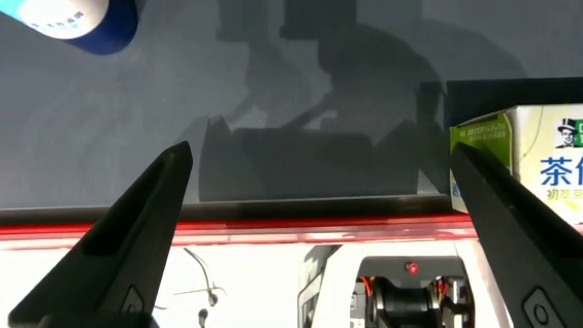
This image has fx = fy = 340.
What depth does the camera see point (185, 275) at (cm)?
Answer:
111.7 cm
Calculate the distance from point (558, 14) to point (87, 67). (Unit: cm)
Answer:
22.7 cm
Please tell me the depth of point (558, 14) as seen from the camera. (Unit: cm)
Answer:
15.3 cm
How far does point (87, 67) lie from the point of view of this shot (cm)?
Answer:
17.1 cm
